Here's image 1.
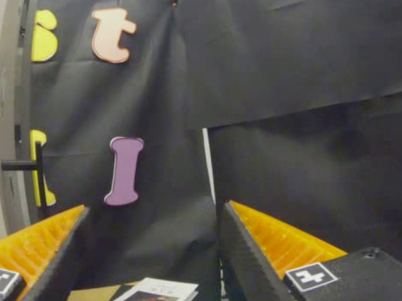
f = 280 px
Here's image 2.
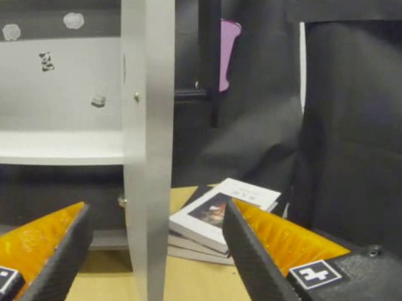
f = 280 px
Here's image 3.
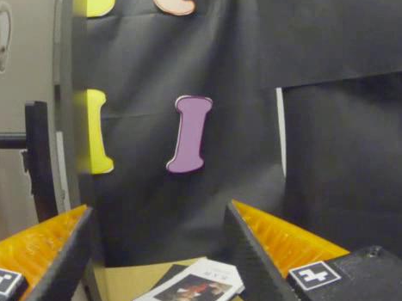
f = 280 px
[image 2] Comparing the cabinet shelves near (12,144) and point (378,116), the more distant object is point (378,116).
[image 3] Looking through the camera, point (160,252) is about 96.0 cm away.
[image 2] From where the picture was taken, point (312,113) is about 93.0 cm away.
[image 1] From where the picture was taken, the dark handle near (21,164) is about 18.0 cm away.
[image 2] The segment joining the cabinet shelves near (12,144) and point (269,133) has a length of 88.6 cm.
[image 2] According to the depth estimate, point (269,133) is 104.6 cm from the camera.
